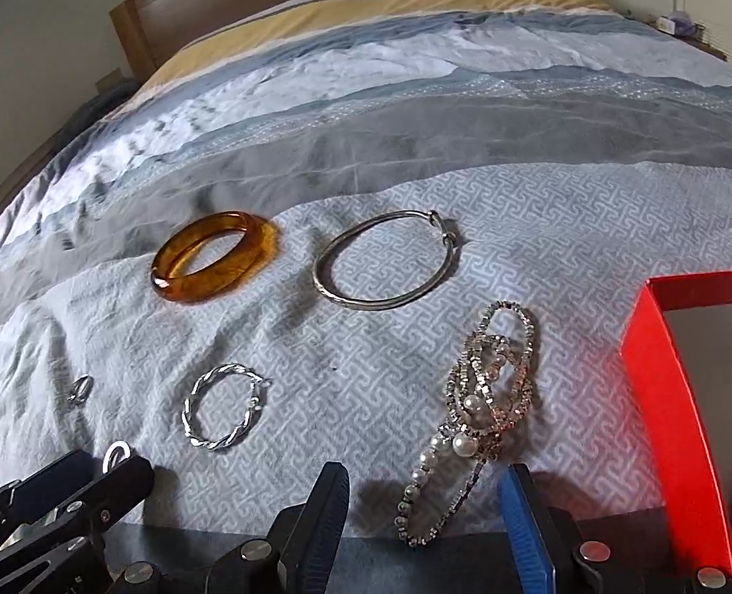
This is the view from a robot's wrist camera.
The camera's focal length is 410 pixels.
Operator: Pixel (680, 162) to pixel (671, 358), how far, in inches? No need to be exact.
Robot: 7 inches
Operator: depth of pixel (338, 362)
Measure in inches. No need to be exact.
Robot: 6 inches
Operator: Give me the depth of the red box seen at (680, 408). Measure in inches. No need to be exact.
Robot: 3 inches
